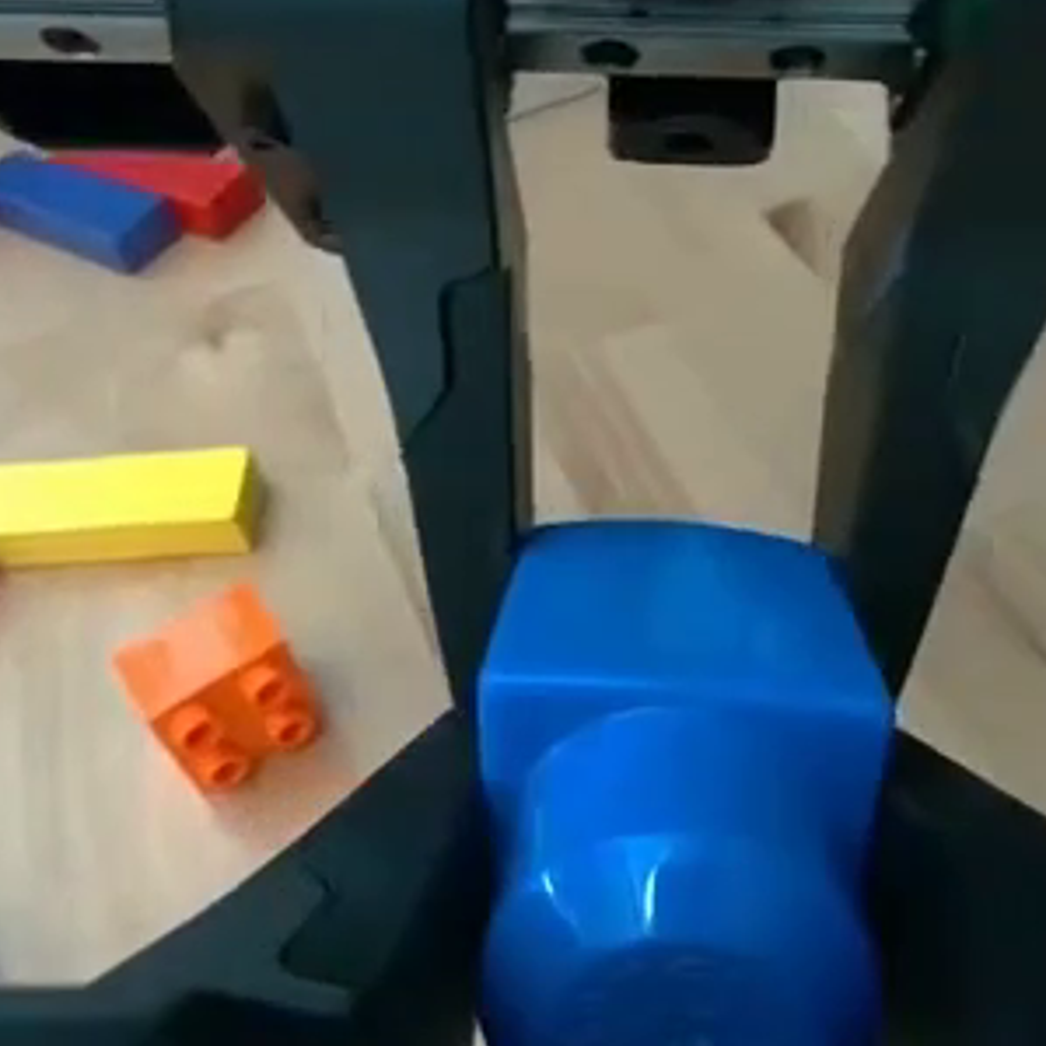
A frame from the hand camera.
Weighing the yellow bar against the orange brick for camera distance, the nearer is the orange brick.
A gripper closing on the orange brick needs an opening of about 3.0 centimeters.
